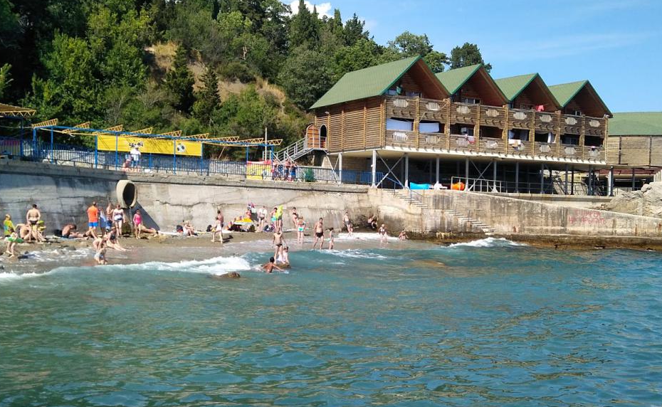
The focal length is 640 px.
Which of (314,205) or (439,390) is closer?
(439,390)

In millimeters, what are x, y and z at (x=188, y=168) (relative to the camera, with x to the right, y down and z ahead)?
(-6863, -1656, 31165)

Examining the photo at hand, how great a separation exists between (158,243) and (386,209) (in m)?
14.7

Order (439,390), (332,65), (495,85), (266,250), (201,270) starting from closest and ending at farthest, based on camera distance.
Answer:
1. (439,390)
2. (201,270)
3. (266,250)
4. (495,85)
5. (332,65)

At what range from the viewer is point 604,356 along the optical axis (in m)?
11.5

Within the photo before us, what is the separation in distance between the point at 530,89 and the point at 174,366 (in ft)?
134

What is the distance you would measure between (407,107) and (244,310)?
27.5 metres

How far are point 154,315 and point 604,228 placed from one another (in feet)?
92.7

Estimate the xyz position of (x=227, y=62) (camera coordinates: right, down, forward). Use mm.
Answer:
(-10353, -14058, 64905)

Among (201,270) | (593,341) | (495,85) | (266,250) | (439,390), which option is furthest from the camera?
(495,85)

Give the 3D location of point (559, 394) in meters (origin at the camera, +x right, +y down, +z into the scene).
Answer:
(3.37, 2.82, 9.18)

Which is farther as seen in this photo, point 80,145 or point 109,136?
point 80,145

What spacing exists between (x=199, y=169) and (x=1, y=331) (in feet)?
65.9

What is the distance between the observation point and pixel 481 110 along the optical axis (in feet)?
140

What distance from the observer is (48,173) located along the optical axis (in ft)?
83.4

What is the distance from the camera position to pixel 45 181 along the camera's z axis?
83.0ft

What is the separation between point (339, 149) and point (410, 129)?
5.12 metres

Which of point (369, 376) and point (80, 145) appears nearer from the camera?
point (369, 376)

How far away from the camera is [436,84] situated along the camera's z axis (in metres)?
41.5

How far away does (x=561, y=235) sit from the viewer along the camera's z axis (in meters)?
34.9

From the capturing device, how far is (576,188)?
53.6 metres

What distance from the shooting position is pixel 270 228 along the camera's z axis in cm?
3220

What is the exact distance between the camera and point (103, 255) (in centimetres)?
2070
